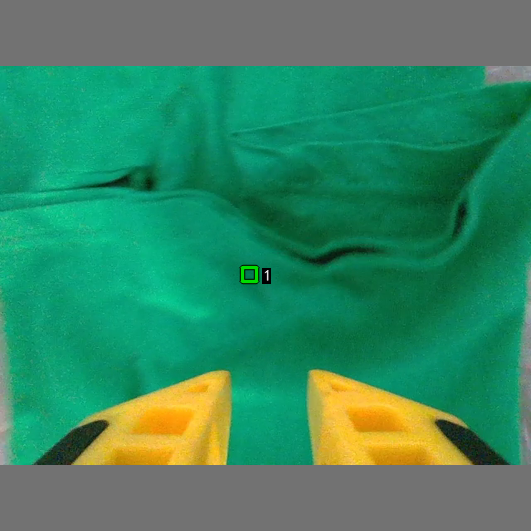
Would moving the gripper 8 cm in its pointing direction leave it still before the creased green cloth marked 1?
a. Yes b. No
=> b. No
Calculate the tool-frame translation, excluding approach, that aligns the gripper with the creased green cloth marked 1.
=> left 0.9 cm; up 0.9 cm
